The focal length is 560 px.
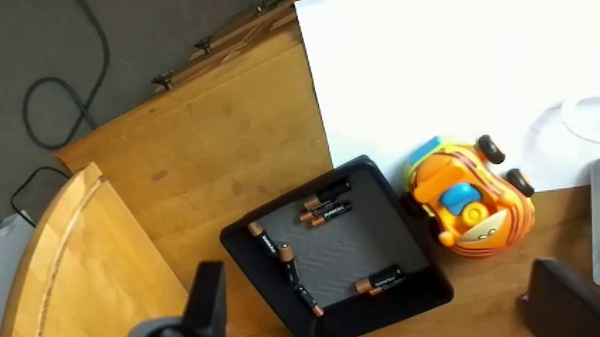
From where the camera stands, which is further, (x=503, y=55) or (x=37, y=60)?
(x=37, y=60)

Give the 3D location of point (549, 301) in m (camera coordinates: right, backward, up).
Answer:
(0.065, -0.150, -0.035)

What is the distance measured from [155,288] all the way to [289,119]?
0.782 feet

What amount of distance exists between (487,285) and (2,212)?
61.23 inches

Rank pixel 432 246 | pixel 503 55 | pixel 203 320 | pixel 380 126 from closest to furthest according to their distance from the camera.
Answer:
pixel 203 320 → pixel 503 55 → pixel 380 126 → pixel 432 246

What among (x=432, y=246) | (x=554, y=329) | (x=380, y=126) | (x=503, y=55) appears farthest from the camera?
(x=432, y=246)

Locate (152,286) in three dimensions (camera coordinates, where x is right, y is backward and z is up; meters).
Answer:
(-0.160, -0.600, -0.129)

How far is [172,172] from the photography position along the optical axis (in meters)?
0.585

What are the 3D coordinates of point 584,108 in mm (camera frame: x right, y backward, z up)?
(233, -481, 48)

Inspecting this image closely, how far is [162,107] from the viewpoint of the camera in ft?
1.823

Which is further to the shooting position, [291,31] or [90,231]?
[90,231]

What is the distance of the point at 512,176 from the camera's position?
1.645 ft

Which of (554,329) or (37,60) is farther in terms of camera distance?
(37,60)

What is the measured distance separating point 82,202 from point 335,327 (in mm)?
295

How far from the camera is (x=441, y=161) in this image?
1.594 feet

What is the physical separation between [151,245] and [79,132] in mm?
1005

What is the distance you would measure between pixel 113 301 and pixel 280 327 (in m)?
0.208

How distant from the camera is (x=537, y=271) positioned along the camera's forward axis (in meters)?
0.157

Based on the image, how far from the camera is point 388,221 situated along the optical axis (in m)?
0.566

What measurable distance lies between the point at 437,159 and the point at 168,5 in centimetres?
100.5

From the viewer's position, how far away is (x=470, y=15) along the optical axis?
46.8cm

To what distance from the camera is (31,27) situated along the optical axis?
4.596 ft

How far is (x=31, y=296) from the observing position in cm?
45.1
